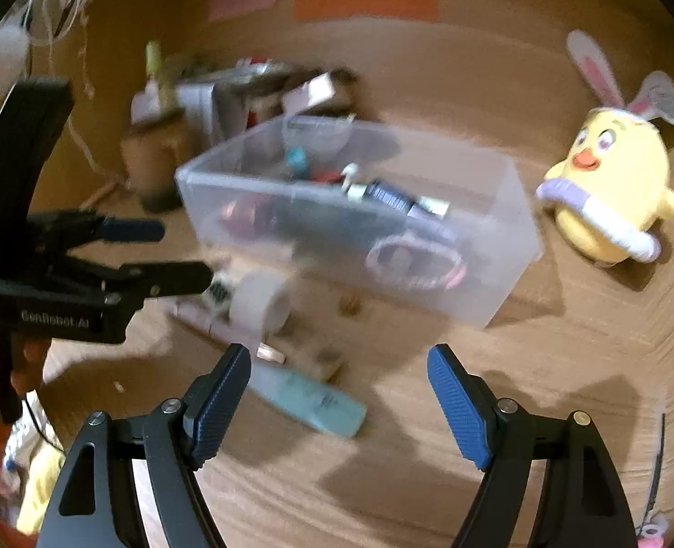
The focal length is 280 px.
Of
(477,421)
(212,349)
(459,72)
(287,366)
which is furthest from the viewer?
(459,72)

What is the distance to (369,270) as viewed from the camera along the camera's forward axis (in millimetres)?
186

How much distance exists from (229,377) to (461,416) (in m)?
0.077

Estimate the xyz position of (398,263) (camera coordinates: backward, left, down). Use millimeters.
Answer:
(-171, -38, -7)

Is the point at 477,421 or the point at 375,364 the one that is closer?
the point at 477,421

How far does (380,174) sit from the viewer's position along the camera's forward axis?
297 mm

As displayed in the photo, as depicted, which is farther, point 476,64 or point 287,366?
point 476,64

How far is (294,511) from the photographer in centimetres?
10.1

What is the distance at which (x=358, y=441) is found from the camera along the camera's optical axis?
0.130 meters

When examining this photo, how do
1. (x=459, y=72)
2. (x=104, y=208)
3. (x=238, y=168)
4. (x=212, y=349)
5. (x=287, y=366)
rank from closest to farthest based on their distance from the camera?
(x=287, y=366) → (x=212, y=349) → (x=238, y=168) → (x=459, y=72) → (x=104, y=208)

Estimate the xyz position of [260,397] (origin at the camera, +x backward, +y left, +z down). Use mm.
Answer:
(-147, 44, 71)

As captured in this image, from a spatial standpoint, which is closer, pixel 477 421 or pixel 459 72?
pixel 477 421

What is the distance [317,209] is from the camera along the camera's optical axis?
0.542 feet

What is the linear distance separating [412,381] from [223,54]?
55.8cm

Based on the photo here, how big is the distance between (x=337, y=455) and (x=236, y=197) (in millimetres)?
174

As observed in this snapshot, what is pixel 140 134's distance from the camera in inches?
8.55

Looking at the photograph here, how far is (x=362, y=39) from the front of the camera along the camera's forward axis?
0.946ft

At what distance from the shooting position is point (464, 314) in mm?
177

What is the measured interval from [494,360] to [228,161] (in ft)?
0.889

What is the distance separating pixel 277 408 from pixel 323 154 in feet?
0.887

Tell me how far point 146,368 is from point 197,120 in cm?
29.3

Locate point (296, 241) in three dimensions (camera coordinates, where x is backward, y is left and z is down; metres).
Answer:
(-0.196, 0.028, -0.022)

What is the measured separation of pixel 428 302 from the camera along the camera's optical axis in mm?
185
